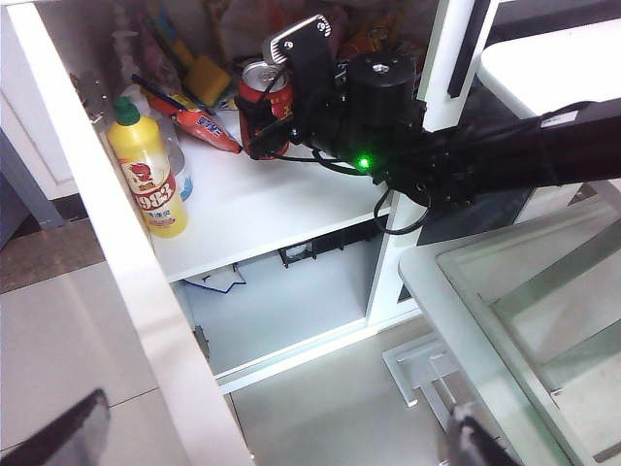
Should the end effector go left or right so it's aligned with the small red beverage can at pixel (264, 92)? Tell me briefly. Left, judging by the image.
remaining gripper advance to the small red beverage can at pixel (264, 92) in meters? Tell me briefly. Around 0.436 meters to go.
